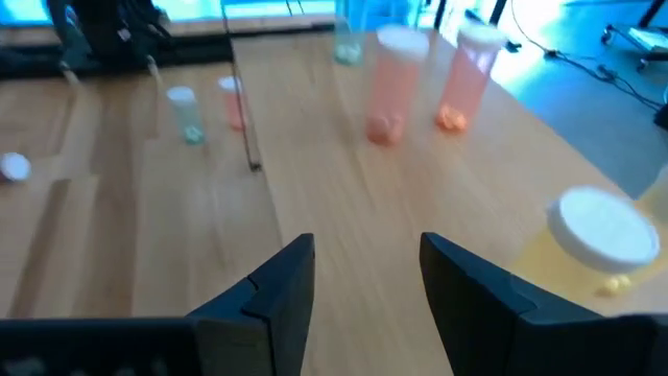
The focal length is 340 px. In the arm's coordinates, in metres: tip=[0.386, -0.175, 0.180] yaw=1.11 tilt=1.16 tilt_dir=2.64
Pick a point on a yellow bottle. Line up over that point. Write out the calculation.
Yellow bottle: at (586, 259)
Going straight down, the gripper lands at: (358, 305)
Offset right in the image ≈ 0.056 m
Offset up in the image ≈ -0.012 m, after correcting for the viewing angle (in raw pixels, the point is above the landing spot)
Image right, in the arm's axes = (cos(yaw), sin(yaw)) = (cos(1.11), sin(1.11)) = (0.445, 0.896)
Image up, in the arm's axes = (-sin(yaw), cos(yaw)) = (-0.896, 0.445)
Move = offset right × image right + offset up × image up = 0.056 × (0.445, 0.896) + (-0.012) × (-0.896, 0.445) = (0.036, 0.045) m
Target = tip + move = (0.386, -0.175) + (0.036, 0.045) = (0.422, -0.130) m
Length of the move = √(0.036² + 0.045²) = 0.058 m
Lined up already (within 0.02 m)? 0.058 ≥ 0.02, so no
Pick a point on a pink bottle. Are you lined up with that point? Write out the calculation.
Pink bottle: at (402, 42)
Going straight down, the gripper lands at: (358, 305)
Offset right in the image ≈ 0.018 m
Offset up in the image ≈ 0.106 m
Image right, in the arm's axes = (cos(yaw), sin(yaw)) = (cos(1.11), sin(1.11)) = (0.445, 0.896)
Image up, in the arm's axes = (-sin(yaw), cos(yaw)) = (-0.896, 0.445)
Move = offset right × image right + offset up × image up = 0.018 × (0.445, 0.896) + 0.106 × (-0.896, 0.445) = (-0.087, 0.063) m
Target = tip + move = (0.386, -0.175) + (-0.087, 0.063) = (0.299, -0.112) m
Length of the move = √((-0.087)² + 0.063²) = 0.107 m
Lined up (within 0.02 m)? 0.107 ≥ 0.02, so no
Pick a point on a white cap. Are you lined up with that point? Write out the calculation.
White cap: at (606, 235)
Going straight down, the gripper lands at: (358, 305)
Offset right in the image ≈ 0.062 m
Offset up in the image ≈ -0.007 m, after correcting for the viewing angle (in raw pixels, the point is above the landing spot)
Image right, in the arm's axes = (cos(yaw), sin(yaw)) = (cos(1.11), sin(1.11)) = (0.445, 0.896)
Image up, in the arm's axes = (-sin(yaw), cos(yaw)) = (-0.896, 0.445)
Move = offset right × image right + offset up × image up = 0.062 × (0.445, 0.896) + (-0.007) × (-0.896, 0.445) = (0.034, 0.052) m
Target = tip + move = (0.386, -0.175) + (0.034, 0.052) = (0.420, -0.123) m
Length of the move = √(0.034² + 0.052²) = 0.062 m
Lined up (within 0.02 m)? 0.062 ≥ 0.02, so no
